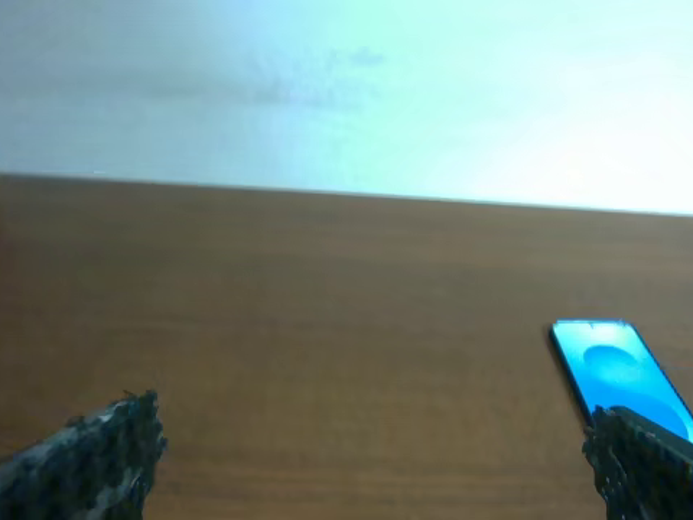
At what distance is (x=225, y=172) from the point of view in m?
0.635

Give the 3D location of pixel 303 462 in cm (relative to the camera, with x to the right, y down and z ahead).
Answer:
(-2.7, 13.3, 31.0)

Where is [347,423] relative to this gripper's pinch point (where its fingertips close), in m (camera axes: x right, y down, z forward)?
(-0.006, 0.082, 0.238)

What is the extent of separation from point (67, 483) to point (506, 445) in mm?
301

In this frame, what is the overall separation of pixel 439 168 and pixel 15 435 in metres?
0.489

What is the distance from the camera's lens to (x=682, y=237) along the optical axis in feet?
1.745

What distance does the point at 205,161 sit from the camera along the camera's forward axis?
2.063 ft

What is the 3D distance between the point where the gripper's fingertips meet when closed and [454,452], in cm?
24.6

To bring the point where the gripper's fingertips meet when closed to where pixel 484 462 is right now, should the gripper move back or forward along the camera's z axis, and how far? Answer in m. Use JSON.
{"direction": "forward", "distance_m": 0.209}

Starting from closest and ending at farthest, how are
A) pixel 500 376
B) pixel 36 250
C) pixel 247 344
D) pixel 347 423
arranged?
pixel 347 423 → pixel 500 376 → pixel 247 344 → pixel 36 250

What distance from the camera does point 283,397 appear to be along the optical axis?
0.354 metres

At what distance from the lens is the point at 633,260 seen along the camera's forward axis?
0.494 m

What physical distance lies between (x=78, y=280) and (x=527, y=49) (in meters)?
0.524

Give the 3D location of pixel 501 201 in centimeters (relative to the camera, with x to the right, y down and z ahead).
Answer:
(20.5, -7.7, 60.5)

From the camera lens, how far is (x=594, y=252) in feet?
1.667

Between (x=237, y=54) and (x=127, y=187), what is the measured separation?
23.8 cm

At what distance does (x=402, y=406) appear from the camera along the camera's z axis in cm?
34.4

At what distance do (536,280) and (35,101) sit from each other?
0.639 metres

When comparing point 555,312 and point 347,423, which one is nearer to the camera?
point 347,423

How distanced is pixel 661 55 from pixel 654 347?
1.057ft

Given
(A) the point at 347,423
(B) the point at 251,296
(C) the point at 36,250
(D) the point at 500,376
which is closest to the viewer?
(A) the point at 347,423

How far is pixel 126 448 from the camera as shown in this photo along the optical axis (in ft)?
0.285

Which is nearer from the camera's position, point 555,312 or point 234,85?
point 555,312

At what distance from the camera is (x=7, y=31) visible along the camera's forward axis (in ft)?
1.873

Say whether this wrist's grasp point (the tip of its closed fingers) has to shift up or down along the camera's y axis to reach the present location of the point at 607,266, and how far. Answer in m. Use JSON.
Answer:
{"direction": "up", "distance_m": 0.027}

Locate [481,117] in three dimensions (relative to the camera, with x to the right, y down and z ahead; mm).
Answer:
(161, -169, 547)

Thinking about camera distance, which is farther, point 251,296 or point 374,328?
point 251,296
